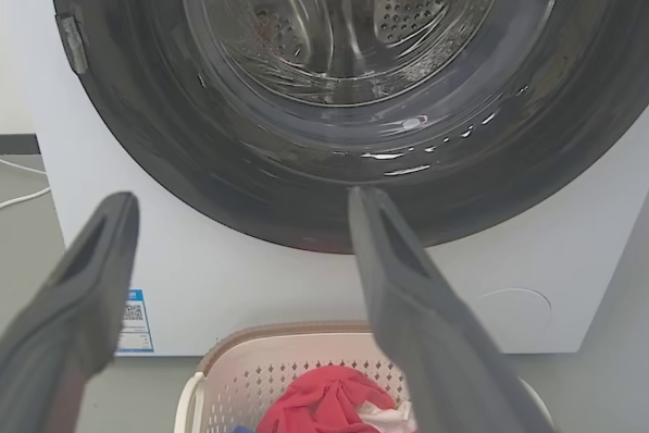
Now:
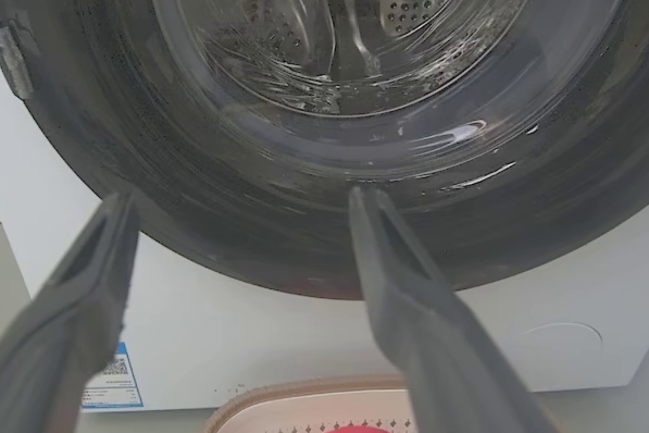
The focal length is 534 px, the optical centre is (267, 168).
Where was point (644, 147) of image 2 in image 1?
[569, 133]
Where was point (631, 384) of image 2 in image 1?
[579, 352]
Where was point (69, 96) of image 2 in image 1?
[115, 75]
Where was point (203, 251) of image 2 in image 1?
[214, 207]
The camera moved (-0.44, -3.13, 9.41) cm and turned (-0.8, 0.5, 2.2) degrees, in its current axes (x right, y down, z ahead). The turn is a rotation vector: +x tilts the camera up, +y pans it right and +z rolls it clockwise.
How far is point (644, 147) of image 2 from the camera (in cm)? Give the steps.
In image 1: (569, 133)
Lens distortion: too large to triangulate
Depth: about 35.0 cm
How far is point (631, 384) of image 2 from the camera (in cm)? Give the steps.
In image 1: (579, 352)
Lens distortion: too large to triangulate
Depth: about 59.9 cm
